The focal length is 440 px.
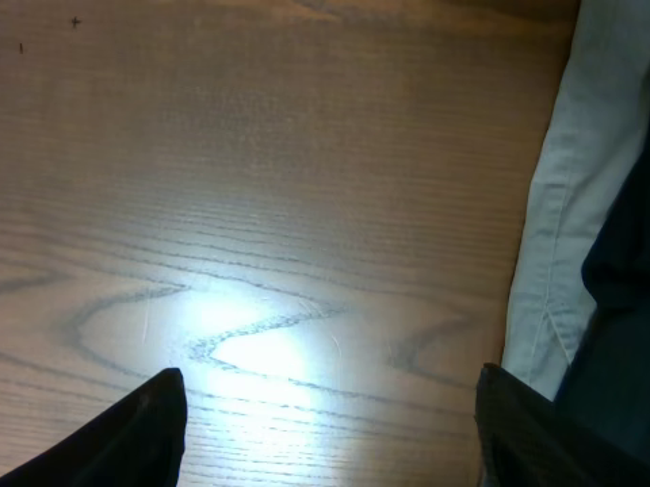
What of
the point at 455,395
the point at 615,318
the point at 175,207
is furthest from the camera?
the point at 455,395

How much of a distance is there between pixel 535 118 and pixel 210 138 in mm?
205

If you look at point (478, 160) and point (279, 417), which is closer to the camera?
point (478, 160)

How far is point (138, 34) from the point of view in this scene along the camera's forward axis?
0.267 meters

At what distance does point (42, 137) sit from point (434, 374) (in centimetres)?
30.5

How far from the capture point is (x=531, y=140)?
0.275 meters

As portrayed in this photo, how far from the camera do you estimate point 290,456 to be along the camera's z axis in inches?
12.83

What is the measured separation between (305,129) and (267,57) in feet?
0.160

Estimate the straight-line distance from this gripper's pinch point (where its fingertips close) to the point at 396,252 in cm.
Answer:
20.5

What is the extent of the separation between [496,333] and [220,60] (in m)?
0.255

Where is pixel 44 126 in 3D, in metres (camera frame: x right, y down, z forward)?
(-0.179, -0.075, 0.279)

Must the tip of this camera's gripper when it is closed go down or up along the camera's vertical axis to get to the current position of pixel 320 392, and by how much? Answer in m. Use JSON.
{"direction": "down", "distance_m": 0.073}

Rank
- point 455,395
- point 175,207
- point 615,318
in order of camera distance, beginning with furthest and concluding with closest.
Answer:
point 455,395 → point 175,207 → point 615,318

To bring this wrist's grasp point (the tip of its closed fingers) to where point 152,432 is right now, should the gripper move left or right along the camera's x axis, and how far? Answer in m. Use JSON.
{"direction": "left", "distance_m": 0.031}

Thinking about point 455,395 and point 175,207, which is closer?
point 175,207

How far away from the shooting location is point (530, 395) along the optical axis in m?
0.076

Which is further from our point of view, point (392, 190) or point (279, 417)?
point (279, 417)

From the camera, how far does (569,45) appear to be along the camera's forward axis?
0.864 ft

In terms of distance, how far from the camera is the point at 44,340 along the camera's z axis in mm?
310

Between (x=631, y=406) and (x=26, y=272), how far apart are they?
1.305 feet

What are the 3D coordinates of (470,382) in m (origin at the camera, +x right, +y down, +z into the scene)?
(0.103, 0.098, 0.310)

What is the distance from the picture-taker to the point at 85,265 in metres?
0.298

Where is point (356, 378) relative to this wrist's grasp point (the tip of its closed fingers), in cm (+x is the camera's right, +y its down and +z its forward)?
(2.2, 6.1, 21.6)

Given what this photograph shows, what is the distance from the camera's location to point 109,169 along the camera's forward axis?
0.284 m

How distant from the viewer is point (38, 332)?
1.013ft

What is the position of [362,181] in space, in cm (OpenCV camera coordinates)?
(2.4, -4.0, 28.3)

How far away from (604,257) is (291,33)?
22.9 cm
